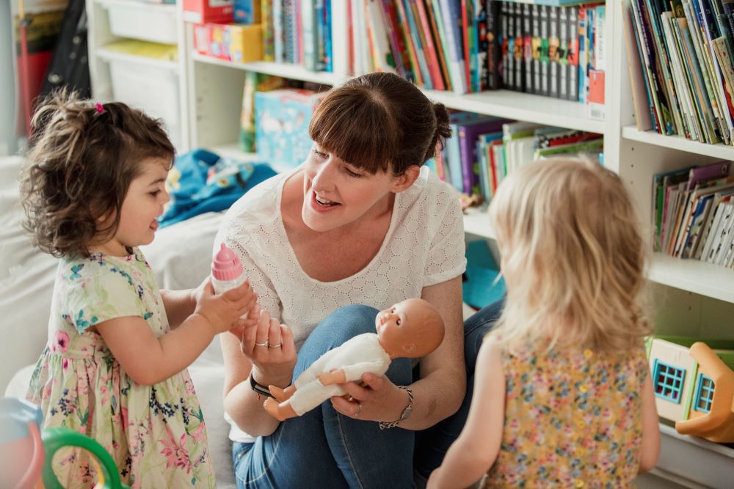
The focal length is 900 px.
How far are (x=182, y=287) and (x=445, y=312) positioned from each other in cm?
77

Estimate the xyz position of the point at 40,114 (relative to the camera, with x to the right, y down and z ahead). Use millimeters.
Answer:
(-499, -198, 1369)

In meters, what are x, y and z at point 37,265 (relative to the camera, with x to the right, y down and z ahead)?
(-0.82, 0.05, 2.22)

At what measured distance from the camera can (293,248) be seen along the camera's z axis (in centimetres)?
159

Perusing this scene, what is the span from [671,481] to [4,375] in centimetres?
145

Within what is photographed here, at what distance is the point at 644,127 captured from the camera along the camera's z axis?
1889 millimetres

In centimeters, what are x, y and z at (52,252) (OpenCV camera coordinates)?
(-44, 1, 124)

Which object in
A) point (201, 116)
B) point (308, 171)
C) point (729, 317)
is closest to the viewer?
point (308, 171)

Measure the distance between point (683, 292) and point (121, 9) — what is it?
2101mm

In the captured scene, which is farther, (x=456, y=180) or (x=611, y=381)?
(x=456, y=180)

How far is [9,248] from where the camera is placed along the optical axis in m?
2.24

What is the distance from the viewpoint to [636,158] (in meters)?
1.97

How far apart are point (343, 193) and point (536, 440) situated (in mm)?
559

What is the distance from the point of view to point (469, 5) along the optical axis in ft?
7.34

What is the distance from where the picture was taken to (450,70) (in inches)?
90.6

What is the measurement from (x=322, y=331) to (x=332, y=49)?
1283 millimetres

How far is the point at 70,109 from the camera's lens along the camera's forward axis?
123 centimetres

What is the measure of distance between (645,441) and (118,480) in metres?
0.67

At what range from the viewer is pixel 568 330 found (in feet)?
3.44

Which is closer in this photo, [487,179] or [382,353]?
[382,353]

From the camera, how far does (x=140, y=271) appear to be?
130 cm

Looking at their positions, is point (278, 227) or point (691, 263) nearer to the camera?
point (278, 227)

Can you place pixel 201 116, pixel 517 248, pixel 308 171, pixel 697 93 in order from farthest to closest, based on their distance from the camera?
1. pixel 201 116
2. pixel 697 93
3. pixel 308 171
4. pixel 517 248
